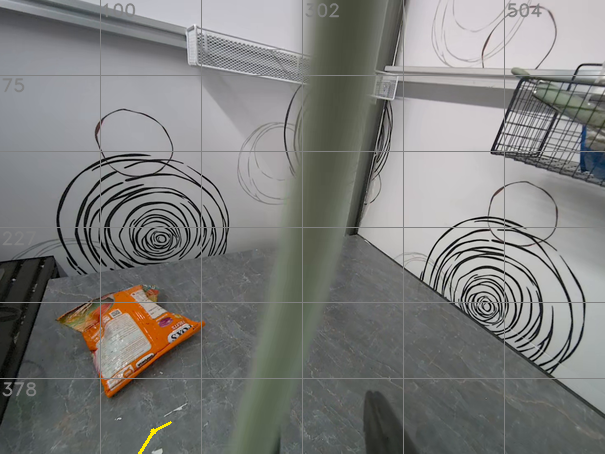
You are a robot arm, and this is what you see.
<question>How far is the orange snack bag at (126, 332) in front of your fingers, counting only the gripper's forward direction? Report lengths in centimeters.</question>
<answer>~22.2 centimeters</answer>
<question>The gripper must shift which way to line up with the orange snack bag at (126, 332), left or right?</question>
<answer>left</answer>
